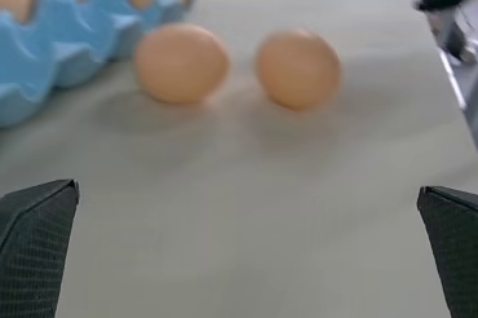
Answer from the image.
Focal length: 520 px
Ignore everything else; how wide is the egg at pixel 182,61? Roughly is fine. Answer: 0.05 m
